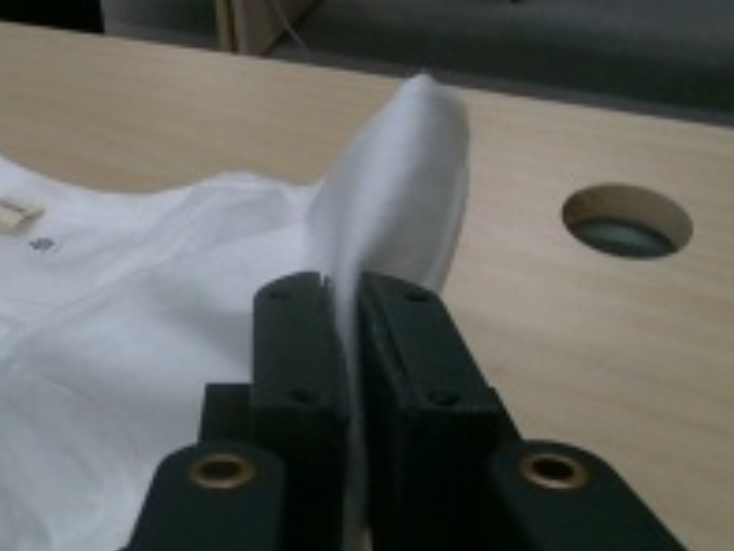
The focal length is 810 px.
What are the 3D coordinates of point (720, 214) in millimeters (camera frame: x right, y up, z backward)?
(146, 26, -359)

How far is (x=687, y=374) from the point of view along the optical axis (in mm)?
290

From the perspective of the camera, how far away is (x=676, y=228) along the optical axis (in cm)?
35.2

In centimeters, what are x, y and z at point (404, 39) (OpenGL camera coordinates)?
(8.6, 58.6, -204.1)

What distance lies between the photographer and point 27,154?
0.391 meters

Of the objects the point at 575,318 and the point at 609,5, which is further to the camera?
the point at 609,5

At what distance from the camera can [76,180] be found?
1.228ft

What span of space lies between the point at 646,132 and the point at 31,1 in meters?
1.173

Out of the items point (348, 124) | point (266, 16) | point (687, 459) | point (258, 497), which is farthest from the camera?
point (266, 16)

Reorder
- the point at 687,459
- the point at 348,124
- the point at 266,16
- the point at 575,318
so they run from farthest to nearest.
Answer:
the point at 266,16 > the point at 348,124 > the point at 575,318 > the point at 687,459

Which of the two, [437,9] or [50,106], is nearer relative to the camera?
[50,106]

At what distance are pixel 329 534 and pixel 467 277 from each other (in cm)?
25.5

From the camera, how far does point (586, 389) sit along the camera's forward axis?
11.19 inches

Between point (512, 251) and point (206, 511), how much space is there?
0.286 m

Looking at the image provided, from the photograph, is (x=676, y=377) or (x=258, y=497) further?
(x=676, y=377)

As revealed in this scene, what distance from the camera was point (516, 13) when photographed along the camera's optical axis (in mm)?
2140

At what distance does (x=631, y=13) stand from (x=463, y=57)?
49.5cm

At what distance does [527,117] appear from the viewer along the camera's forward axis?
417 mm

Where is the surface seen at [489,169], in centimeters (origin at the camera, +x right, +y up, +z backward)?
(5.5, 4.9, -38.3)

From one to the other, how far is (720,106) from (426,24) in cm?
71.5

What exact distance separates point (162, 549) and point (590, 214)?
32.7 cm

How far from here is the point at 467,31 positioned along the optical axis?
2.070 m

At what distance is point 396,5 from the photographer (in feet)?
7.179
